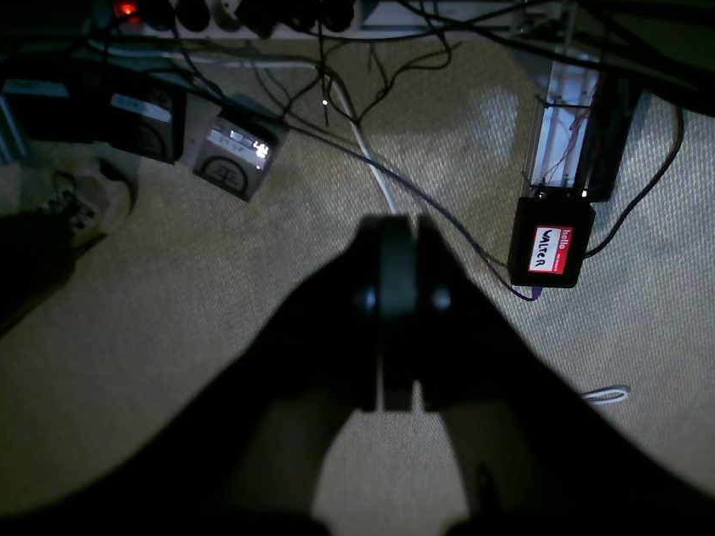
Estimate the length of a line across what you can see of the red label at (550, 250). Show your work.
Physical size ≈ 6.8 cm
Edge pixels: (546, 272), (555, 226)
Size in pixels = √((555 − 546)² + (272 − 226)²) = 47 px
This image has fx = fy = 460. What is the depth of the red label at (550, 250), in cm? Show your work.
Distance from the camera = focal length × physical size ÷ size in pixels = 460 × 6.8 ÷ 47 = 66.6 cm
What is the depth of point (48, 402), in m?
1.015
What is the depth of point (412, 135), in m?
0.679
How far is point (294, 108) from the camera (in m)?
0.674
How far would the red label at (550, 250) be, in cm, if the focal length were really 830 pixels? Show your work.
Distance from the camera = focal length × physical size ÷ size in pixels = 830 × 6.8 ÷ 47 = 120.1 cm
